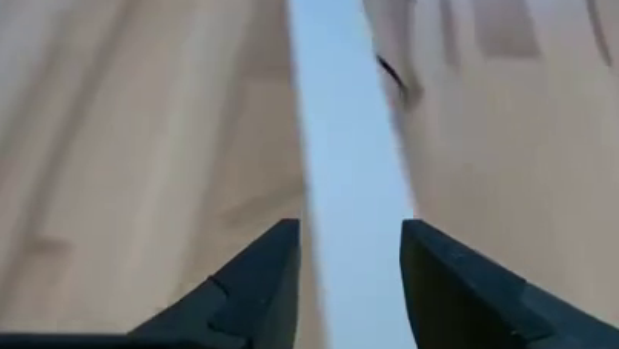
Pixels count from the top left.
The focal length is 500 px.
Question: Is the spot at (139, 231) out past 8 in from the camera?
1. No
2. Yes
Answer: 2

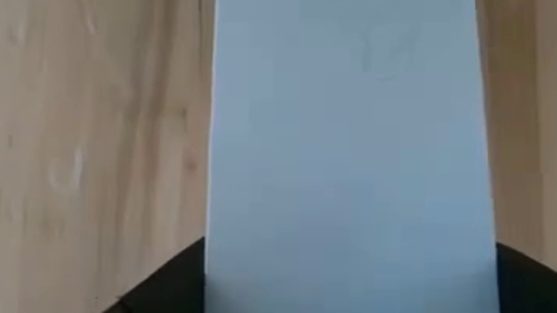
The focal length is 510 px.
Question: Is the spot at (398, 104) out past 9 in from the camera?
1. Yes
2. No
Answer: 2

